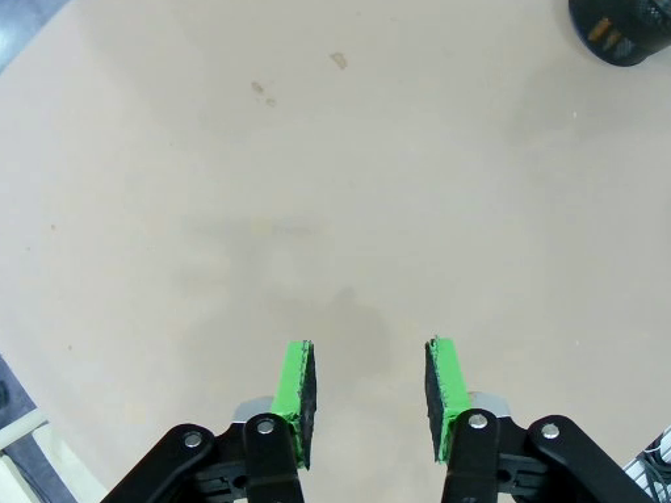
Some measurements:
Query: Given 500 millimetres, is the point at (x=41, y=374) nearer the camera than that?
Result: Yes.
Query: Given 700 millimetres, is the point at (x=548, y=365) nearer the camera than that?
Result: Yes.
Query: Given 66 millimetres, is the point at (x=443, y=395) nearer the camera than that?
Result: No.
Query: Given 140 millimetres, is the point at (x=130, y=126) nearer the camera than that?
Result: No.
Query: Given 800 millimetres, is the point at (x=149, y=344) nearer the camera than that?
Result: Yes.
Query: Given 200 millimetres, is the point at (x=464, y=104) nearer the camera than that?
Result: No.
